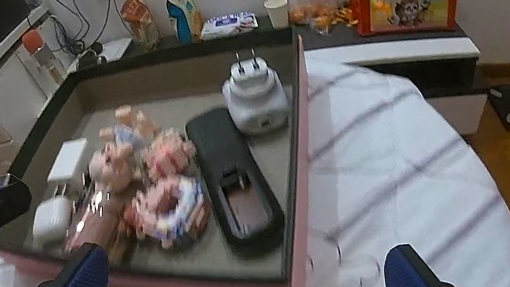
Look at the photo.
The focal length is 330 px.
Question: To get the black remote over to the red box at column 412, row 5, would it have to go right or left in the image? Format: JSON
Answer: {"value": "right"}

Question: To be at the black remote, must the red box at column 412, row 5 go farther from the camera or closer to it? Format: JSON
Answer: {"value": "closer"}

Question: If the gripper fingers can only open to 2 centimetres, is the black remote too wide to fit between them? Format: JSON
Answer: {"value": true}

